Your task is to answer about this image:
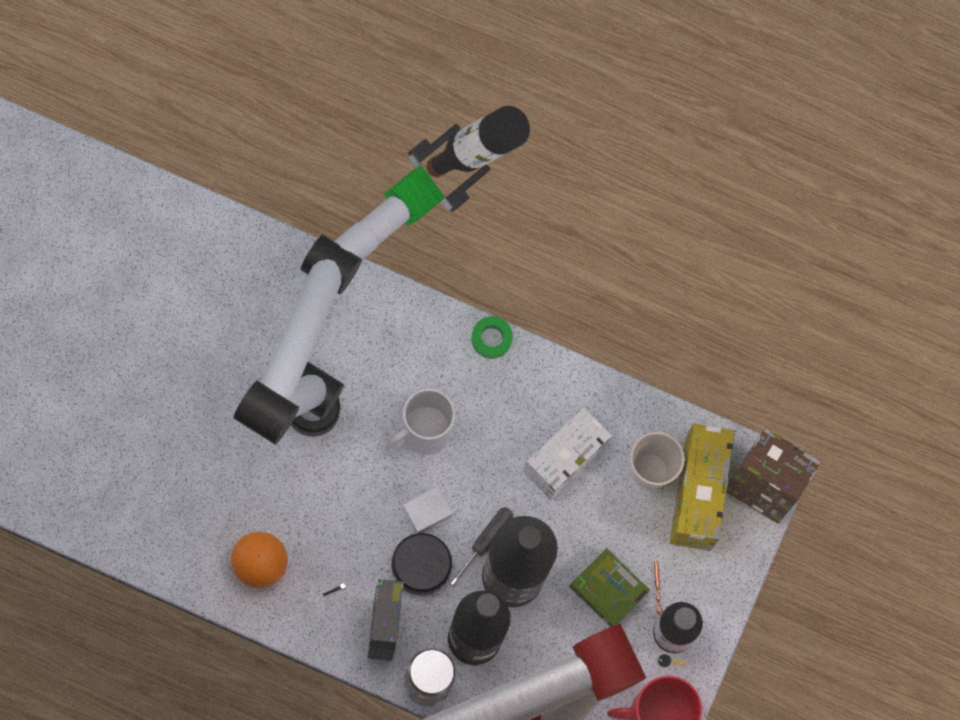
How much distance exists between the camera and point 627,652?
371.4cm

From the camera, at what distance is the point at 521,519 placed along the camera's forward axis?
414.1 cm

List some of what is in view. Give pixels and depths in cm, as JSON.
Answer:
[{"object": "can", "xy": [421, 564], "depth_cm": 433.2}]

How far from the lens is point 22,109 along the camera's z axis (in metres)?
4.490

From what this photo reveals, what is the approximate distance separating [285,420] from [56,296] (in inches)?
24.81

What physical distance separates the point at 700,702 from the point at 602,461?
1.265 feet

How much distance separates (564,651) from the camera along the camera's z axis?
4351 mm

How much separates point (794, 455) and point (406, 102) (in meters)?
1.292

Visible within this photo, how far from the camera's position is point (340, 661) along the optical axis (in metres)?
4.328

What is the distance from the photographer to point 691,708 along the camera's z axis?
4339mm

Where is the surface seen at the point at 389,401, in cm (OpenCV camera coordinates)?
(-13.0, 5.9, 442.0)

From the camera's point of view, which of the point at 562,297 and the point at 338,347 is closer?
the point at 338,347

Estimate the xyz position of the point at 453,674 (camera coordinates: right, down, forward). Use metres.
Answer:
(-0.036, 0.429, 4.212)

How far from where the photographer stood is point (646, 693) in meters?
4.340

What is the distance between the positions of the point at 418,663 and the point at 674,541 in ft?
1.390

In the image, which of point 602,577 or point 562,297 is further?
point 562,297

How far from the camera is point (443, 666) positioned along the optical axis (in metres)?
4.213
